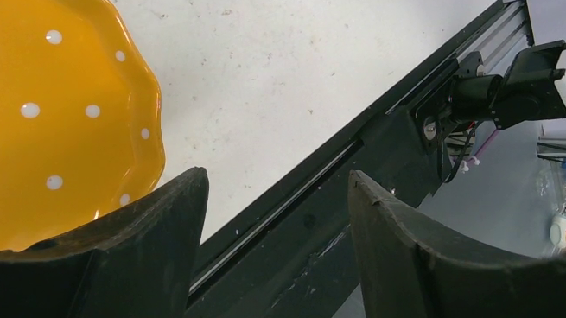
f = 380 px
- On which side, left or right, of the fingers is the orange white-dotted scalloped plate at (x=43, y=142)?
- Left
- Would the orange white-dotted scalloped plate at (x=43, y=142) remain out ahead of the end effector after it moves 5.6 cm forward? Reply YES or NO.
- NO
